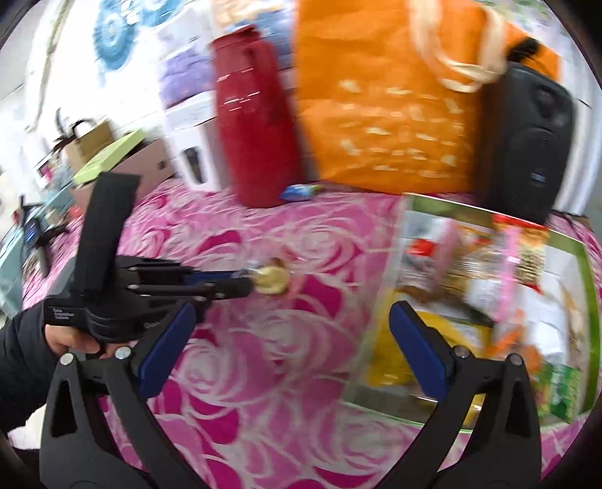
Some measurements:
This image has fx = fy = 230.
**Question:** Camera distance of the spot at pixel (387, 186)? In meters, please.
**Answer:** Around 0.312m.

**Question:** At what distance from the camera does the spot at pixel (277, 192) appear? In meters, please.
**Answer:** Around 0.366m.

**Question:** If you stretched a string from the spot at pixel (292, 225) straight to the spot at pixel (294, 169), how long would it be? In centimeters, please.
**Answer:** Around 10.2cm.

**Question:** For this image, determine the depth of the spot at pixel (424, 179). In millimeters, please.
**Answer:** Around 292mm.

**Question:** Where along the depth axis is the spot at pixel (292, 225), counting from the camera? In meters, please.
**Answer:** Around 0.322m.

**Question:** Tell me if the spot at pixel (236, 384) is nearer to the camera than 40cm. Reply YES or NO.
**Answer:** YES.

